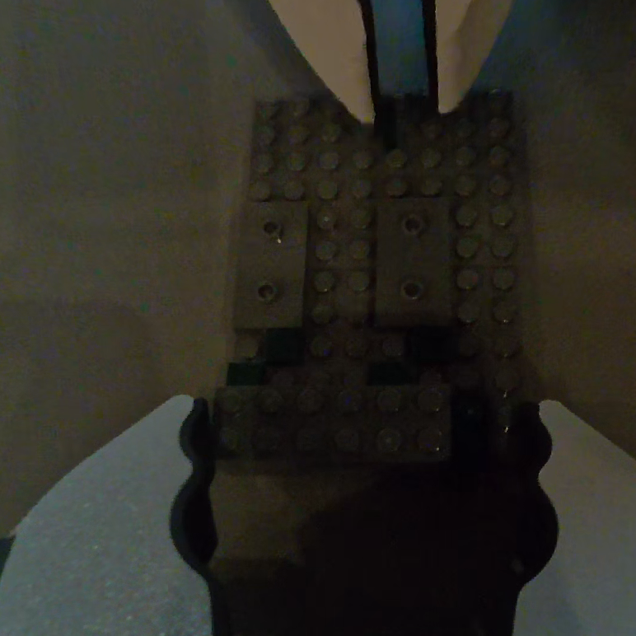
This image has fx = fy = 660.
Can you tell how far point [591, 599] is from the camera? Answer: That's 7.3 cm.
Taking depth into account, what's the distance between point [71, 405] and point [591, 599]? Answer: I'd say 12.8 cm.
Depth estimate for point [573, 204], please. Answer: I'd say 16.2 cm.
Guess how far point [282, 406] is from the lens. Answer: Approximately 13.3 cm.
